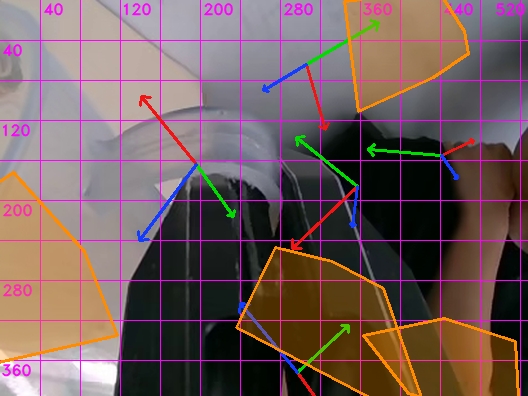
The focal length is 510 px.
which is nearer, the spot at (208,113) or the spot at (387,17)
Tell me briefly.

The spot at (208,113) is the nearer one.

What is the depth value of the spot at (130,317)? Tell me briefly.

Approximately 6.2cm.

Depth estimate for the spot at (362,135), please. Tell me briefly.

89.8cm, roughly.

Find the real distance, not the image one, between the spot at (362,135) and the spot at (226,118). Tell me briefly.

About 83.4cm apart.

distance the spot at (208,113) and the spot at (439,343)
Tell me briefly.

5.1cm or so.

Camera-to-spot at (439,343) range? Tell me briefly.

Approximately 6.7cm.

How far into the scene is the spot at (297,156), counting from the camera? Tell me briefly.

Maybe 8.5cm.

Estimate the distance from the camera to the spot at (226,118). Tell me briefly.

About 8.7cm.

